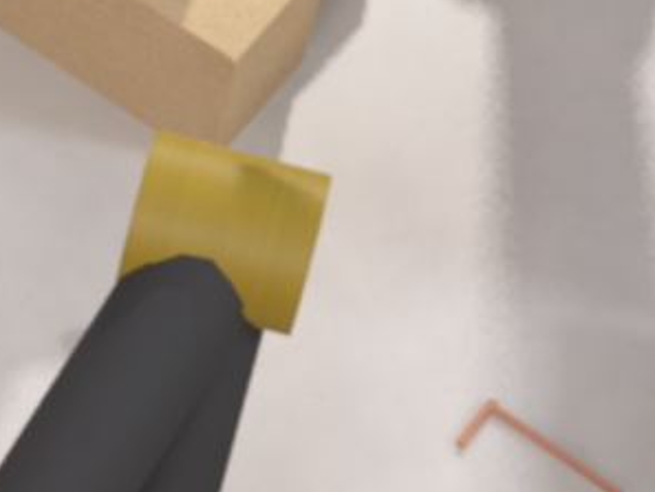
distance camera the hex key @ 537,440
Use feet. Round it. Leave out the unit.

5

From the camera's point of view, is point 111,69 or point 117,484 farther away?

point 111,69

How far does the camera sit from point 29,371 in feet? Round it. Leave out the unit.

4

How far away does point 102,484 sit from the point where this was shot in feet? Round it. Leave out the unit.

3

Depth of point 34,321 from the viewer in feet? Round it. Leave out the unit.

4

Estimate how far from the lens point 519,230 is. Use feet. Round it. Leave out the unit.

5

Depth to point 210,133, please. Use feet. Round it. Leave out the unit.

5

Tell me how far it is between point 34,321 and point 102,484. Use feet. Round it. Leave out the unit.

1

